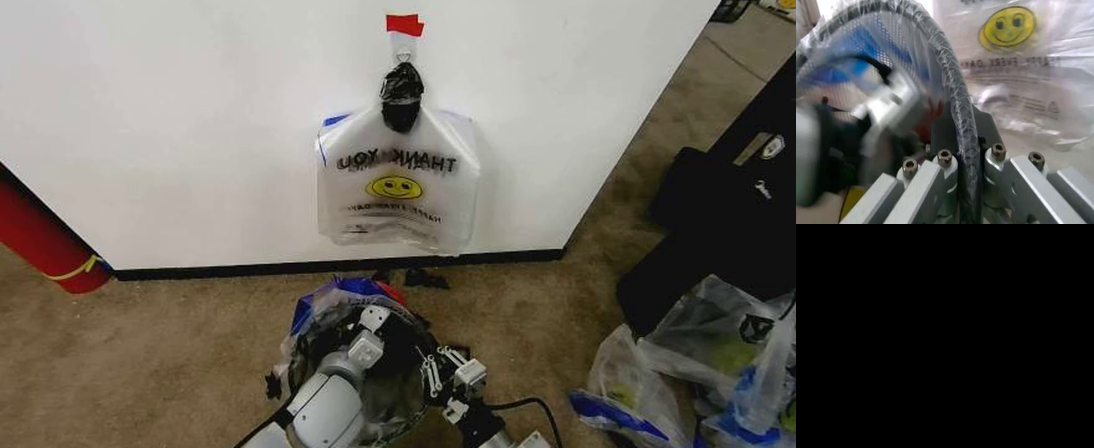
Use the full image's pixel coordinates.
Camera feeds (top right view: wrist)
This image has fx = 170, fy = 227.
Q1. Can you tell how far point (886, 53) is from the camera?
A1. 16.0 centimeters.

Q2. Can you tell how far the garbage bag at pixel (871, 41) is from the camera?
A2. 15.8 centimeters.

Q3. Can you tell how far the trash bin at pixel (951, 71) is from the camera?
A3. 11.0 centimeters.

